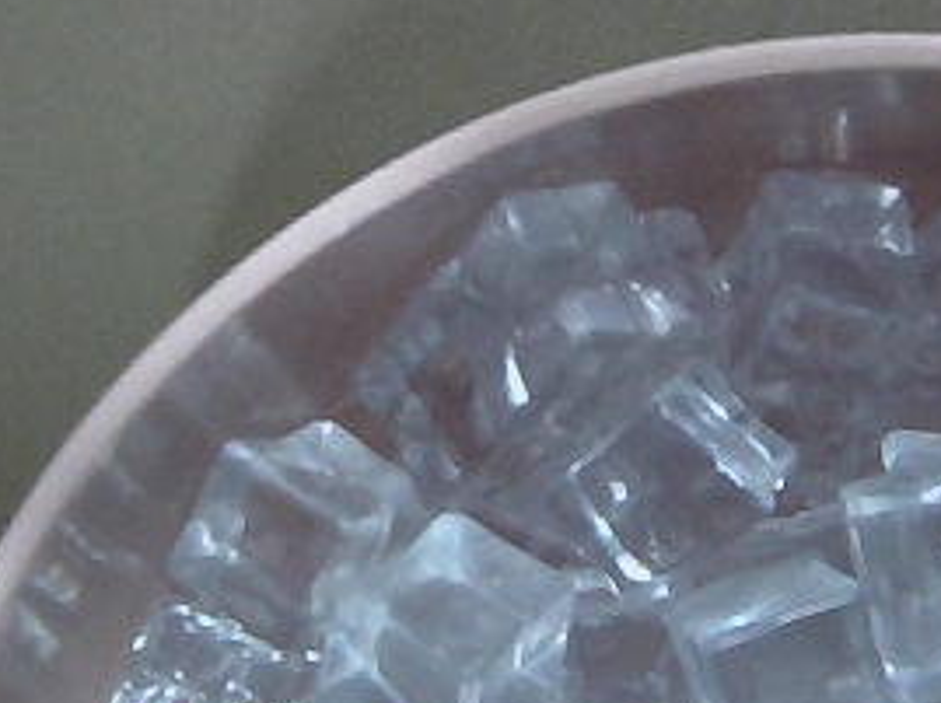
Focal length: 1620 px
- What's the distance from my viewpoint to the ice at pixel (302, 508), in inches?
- 8 inches
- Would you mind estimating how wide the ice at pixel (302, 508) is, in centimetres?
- 2 centimetres
